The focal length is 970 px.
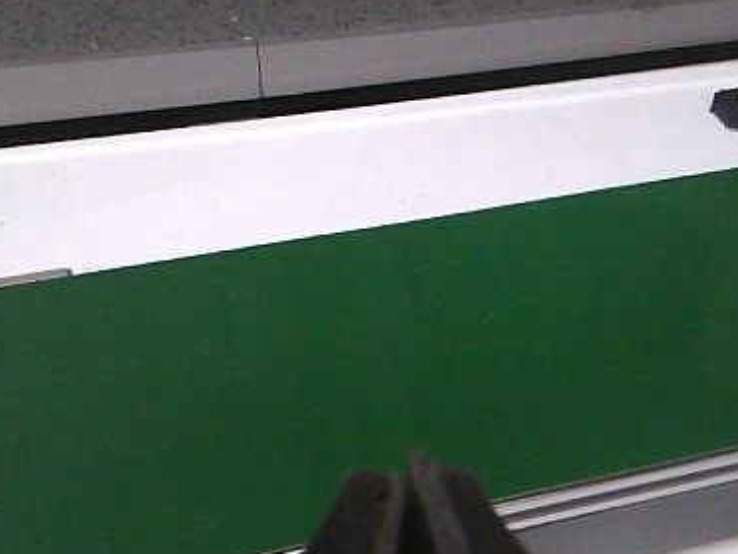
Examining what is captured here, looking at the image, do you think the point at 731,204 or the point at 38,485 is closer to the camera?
the point at 38,485

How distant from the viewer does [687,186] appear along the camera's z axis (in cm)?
45.2

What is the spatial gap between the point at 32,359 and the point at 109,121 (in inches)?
9.57

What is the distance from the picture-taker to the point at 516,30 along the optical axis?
601 mm

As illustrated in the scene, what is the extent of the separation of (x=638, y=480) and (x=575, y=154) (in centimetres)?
27.6

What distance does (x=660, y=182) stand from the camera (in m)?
0.454

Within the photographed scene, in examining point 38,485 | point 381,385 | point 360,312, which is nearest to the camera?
point 38,485

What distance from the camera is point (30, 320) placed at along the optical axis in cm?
39.6

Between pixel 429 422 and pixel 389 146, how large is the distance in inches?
10.15

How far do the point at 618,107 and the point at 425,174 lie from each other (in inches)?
5.52

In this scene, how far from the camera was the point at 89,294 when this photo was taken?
15.97 inches

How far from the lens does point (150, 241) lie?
526 millimetres

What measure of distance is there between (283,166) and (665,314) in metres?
0.256

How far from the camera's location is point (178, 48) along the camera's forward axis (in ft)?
1.827

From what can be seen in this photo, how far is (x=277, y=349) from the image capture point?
1.264 ft

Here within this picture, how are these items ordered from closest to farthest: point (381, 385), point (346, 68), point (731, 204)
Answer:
point (381, 385) → point (731, 204) → point (346, 68)

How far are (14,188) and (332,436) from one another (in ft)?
0.954

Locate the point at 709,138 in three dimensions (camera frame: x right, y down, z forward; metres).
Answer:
(0.207, -0.084, 0.589)

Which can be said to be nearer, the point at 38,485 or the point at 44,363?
the point at 38,485

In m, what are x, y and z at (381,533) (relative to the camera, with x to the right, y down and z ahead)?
(0.001, 0.026, 0.096)

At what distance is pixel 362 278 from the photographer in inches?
16.24

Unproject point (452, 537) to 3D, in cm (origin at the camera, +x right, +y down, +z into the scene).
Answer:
(0.8, 2.6, 9.5)

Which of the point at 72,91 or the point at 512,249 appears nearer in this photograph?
the point at 512,249
